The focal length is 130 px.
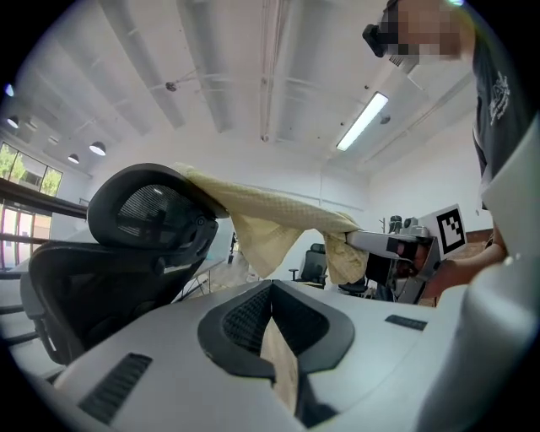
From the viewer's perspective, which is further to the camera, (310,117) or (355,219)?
(355,219)

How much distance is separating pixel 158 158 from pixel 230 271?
402.6 centimetres

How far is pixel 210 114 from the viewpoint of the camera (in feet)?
7.60

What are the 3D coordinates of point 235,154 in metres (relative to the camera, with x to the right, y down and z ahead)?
(-0.863, -1.563, 2.943)

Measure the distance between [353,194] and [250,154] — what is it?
280.9 centimetres

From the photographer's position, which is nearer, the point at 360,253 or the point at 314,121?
the point at 360,253

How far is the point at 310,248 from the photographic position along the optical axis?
8.245 ft

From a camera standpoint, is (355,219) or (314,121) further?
(355,219)

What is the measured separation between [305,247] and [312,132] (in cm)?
255.2

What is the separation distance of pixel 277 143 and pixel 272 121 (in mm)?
649

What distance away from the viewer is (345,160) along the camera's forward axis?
294.3 cm

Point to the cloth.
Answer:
(270, 211)

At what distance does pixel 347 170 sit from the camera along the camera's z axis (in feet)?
9.82

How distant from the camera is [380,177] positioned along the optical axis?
2589 millimetres

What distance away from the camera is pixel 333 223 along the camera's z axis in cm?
17.1

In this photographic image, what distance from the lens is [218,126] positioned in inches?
107.67

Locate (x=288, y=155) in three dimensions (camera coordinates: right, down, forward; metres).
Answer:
(0.441, -1.531, 2.968)

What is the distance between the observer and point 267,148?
2984 mm
